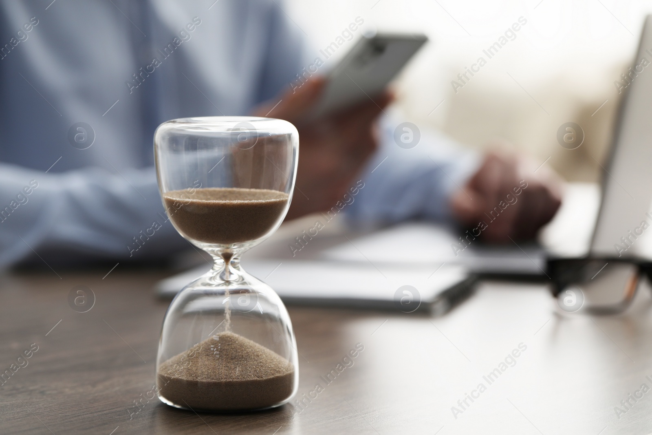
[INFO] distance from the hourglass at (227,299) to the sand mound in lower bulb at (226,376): 38 mm
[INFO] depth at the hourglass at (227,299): 478 mm
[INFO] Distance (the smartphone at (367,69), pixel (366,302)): 177 mm
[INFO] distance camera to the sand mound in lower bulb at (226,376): 463 mm
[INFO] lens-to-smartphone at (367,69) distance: 684 mm
